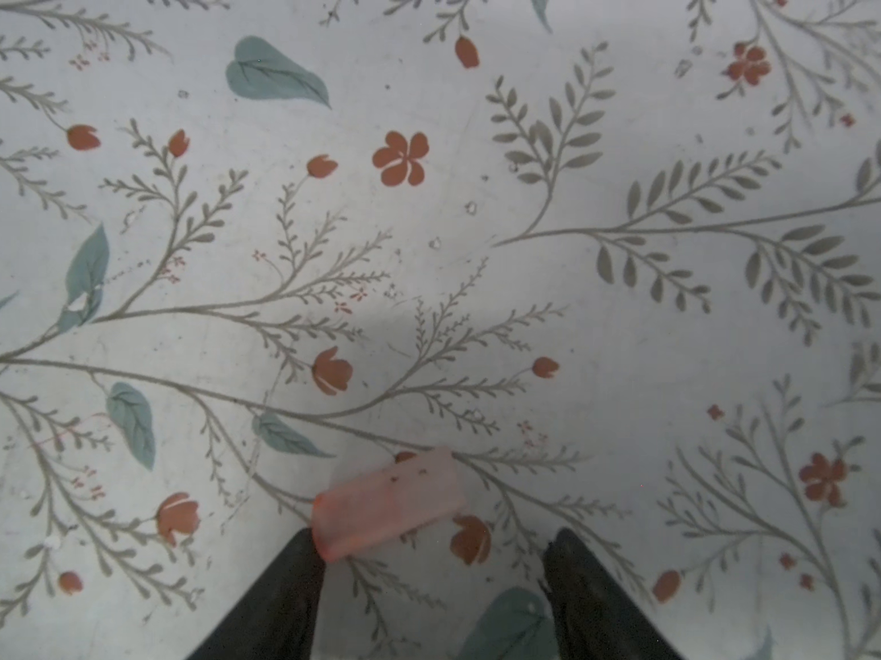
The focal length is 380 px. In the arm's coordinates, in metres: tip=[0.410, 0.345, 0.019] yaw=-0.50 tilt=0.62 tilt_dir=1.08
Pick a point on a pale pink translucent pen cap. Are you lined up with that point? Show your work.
Pale pink translucent pen cap: at (398, 498)
Where the gripper would land if lowered straight down: (433, 541)
Offset right in the image ≈ -0.009 m
Offset up in the image ≈ 0.011 m
Image right, in the arm's axes = (cos(yaw), sin(yaw)) = (cos(-0.50), sin(-0.50)) = (0.878, -0.479)
Image up, in the arm's axes = (-sin(yaw), cos(yaw)) = (0.479, 0.878)
Move = offset right × image right + offset up × image up = -0.009 × (0.878, -0.479) + 0.011 × (0.479, 0.878) = (-0.003, 0.014) m
New position = tip + move = (0.410, 0.345) + (-0.003, 0.014) = (0.407, 0.359) m
Length of the move = √((-0.003)² + 0.014²) = 0.014 m
Lined up (within 0.02 m)? 0.014 < 0.02, so yes
